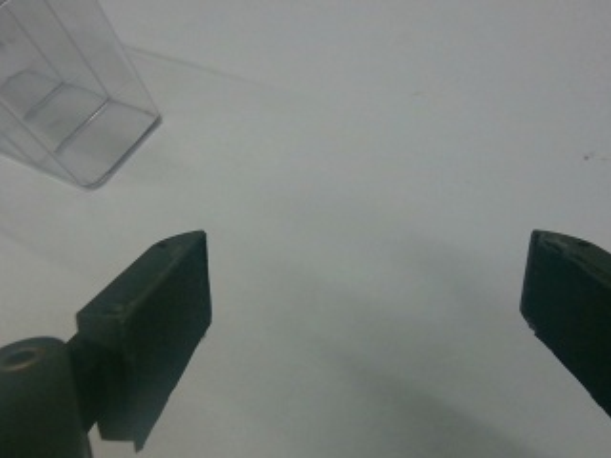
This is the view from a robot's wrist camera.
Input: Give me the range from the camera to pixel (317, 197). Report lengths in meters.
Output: I'd say 0.196 m.
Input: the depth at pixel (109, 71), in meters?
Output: 0.214 m.
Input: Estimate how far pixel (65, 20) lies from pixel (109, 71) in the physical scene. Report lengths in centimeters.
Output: About 3.3 cm, straight-line.
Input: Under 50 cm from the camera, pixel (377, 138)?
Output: yep
